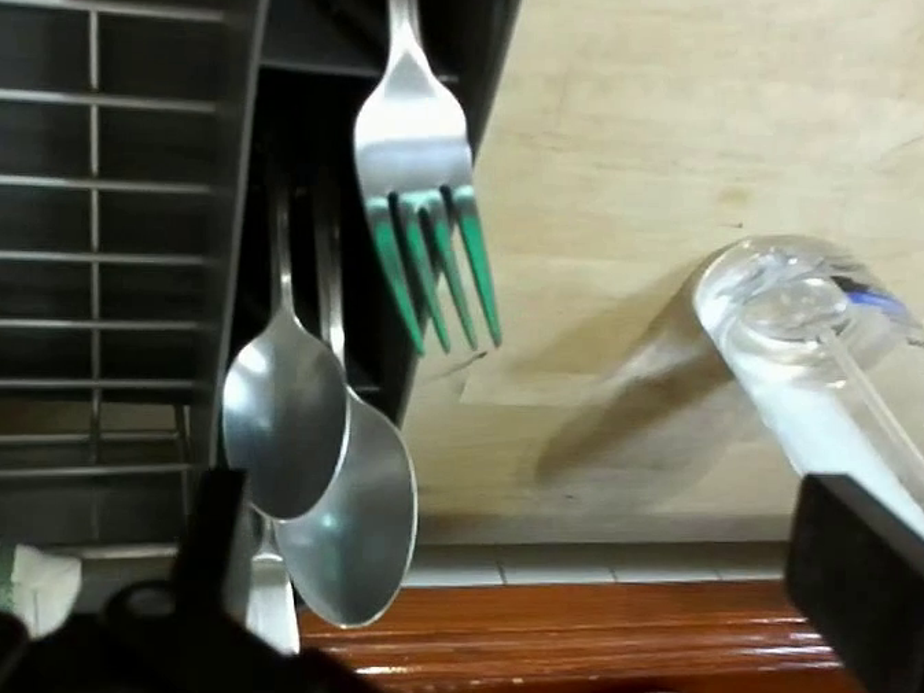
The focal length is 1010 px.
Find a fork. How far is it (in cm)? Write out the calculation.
Pixel: (412, 148)
Opposite edges: (355, 136), (464, 118)
Apparent size = √((464 − 355)² + (136 − 118)²) = 110 px
Real size ≈ 2.5 cm
Distance = focal length × real size ÷ apparent size = 1010 × 2.5 ÷ 110 = 23.0 cm
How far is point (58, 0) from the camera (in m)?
0.291
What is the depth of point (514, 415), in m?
0.524
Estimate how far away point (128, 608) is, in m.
0.113
